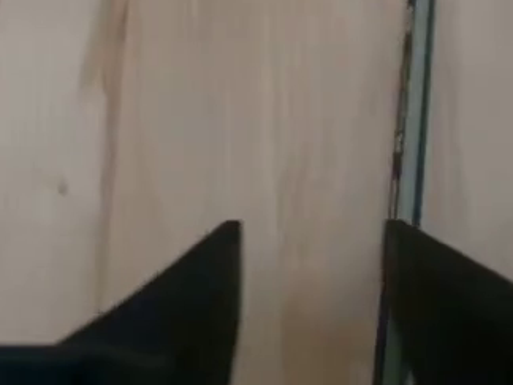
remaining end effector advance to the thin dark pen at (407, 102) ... 0.036 m.
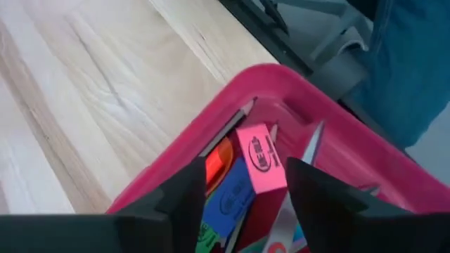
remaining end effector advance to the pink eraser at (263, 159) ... 0.023 m.
